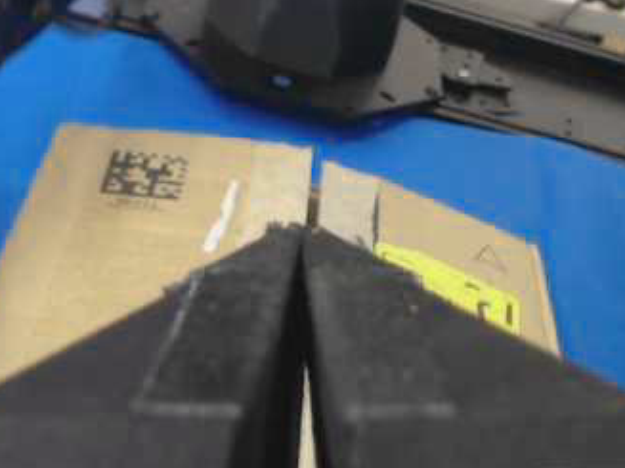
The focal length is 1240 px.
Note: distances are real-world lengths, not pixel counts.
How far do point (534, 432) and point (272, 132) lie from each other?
673 millimetres

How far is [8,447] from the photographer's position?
9.2cm

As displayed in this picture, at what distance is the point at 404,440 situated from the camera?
89 millimetres

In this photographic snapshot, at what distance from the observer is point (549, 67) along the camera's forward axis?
3.256 feet

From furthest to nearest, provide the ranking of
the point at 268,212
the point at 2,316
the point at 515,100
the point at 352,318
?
the point at 515,100 → the point at 268,212 → the point at 2,316 → the point at 352,318

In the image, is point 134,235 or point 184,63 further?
point 184,63

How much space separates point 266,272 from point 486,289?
362 mm

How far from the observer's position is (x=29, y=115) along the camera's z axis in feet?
2.310

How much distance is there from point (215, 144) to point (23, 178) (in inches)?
7.73

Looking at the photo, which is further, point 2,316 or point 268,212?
point 268,212

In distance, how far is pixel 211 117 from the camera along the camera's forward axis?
2.479 feet

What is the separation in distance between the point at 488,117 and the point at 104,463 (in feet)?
2.653

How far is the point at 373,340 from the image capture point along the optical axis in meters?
0.113

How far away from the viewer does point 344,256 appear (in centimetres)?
14.5

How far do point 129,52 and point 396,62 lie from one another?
0.192 meters

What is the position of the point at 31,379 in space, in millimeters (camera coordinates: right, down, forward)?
(-24, 12, 107)

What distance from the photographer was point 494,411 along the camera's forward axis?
3.83 inches

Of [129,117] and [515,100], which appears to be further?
[515,100]

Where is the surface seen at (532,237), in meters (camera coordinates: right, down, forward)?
(0.131, 0.002, 0.744)

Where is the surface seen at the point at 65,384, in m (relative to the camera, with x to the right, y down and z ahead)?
(-0.021, 0.013, 0.104)

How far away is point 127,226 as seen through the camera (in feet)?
1.466

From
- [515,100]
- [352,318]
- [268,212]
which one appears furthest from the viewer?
[515,100]

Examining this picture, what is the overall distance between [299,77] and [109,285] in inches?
15.92
